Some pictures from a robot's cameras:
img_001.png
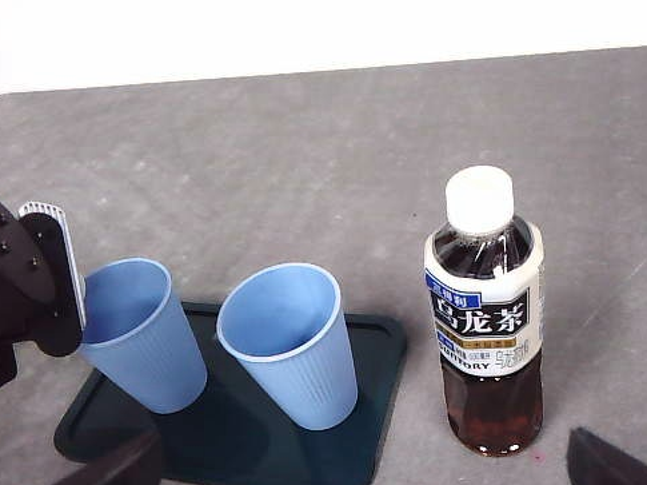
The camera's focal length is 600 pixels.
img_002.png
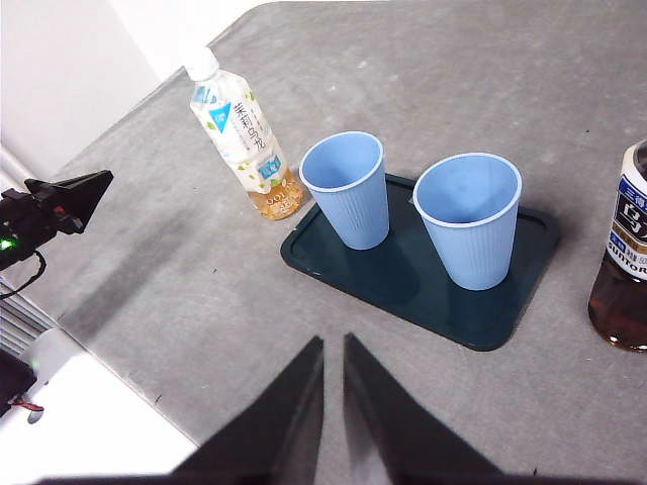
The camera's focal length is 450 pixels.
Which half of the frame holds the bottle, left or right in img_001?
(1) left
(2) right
2
